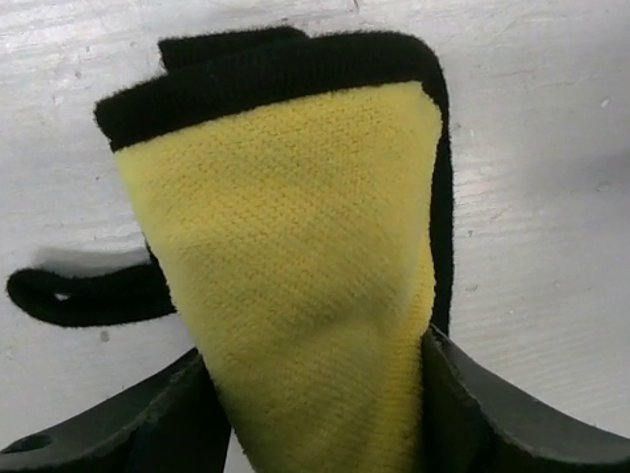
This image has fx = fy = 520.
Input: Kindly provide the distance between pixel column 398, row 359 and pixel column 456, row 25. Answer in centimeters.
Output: Roughly 8.7 centimetres
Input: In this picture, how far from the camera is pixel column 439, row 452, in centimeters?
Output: Roughly 11.2 centimetres
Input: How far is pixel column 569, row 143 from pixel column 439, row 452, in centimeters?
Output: Roughly 9.4 centimetres
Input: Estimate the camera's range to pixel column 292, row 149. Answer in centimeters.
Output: Roughly 10.1 centimetres
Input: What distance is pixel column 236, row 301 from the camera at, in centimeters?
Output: Roughly 10.6 centimetres
